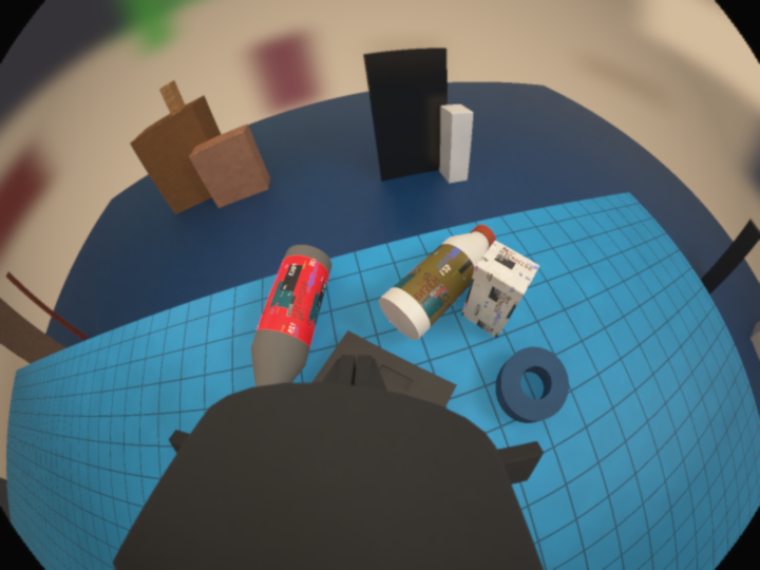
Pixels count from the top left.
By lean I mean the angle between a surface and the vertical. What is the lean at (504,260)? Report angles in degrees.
approximately 90 degrees

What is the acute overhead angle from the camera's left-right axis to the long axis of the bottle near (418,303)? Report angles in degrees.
approximately 44 degrees

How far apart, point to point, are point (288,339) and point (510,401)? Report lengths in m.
approximately 0.20 m

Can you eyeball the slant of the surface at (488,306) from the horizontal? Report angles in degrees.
approximately 90 degrees

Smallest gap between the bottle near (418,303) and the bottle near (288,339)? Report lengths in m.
approximately 0.06 m

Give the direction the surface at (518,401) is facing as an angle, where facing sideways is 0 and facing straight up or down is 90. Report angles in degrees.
approximately 90 degrees

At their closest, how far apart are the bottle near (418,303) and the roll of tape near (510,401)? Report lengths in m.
approximately 0.08 m

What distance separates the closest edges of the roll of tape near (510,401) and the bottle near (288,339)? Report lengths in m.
approximately 0.18 m

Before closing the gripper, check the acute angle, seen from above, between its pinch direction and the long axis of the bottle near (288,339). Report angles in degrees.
approximately 82 degrees

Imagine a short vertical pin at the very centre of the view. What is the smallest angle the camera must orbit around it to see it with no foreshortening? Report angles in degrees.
approximately 55 degrees

